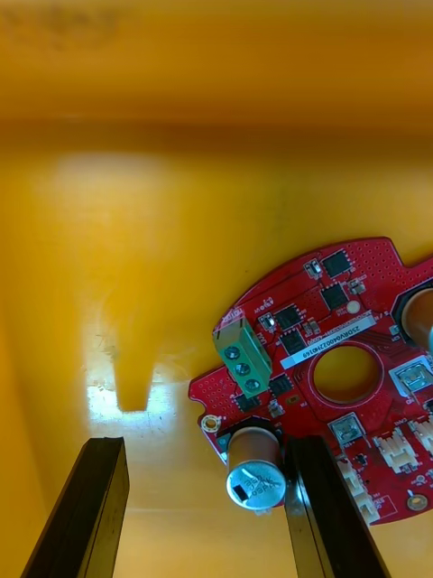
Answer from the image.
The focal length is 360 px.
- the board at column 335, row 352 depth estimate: 101 mm
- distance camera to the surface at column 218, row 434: 110 mm
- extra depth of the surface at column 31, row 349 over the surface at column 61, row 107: 24 mm
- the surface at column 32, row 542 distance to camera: 127 mm
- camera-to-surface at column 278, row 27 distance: 77 mm
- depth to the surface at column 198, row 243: 94 mm
